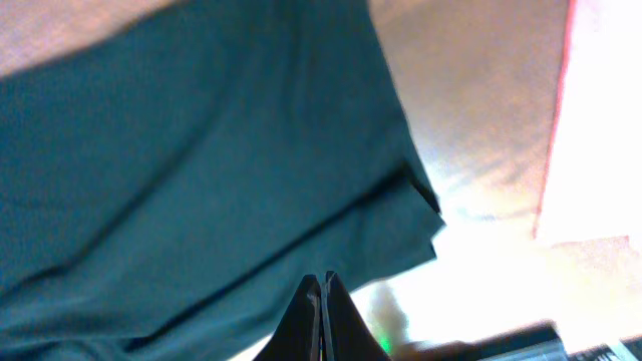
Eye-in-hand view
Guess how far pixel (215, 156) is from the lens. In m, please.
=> The depth is 0.298 m.
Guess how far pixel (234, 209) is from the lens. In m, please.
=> The depth is 0.321 m.
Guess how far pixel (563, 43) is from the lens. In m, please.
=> The depth is 0.247 m.
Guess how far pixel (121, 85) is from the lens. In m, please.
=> The depth is 0.271 m.
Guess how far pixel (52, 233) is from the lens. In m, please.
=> The depth is 0.340 m.
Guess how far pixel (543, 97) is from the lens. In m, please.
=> The depth is 0.265 m.
